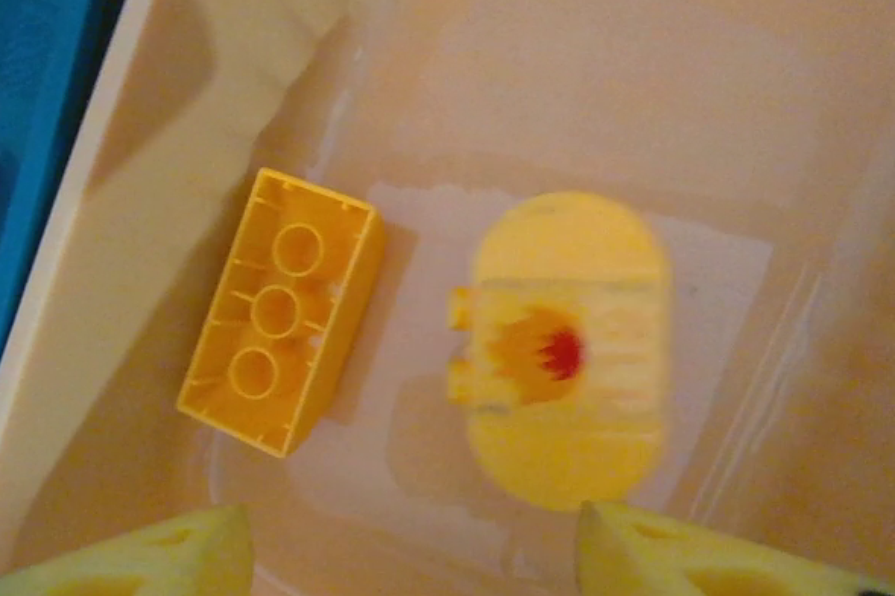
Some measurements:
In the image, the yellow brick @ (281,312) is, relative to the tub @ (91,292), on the right.
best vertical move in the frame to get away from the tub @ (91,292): down
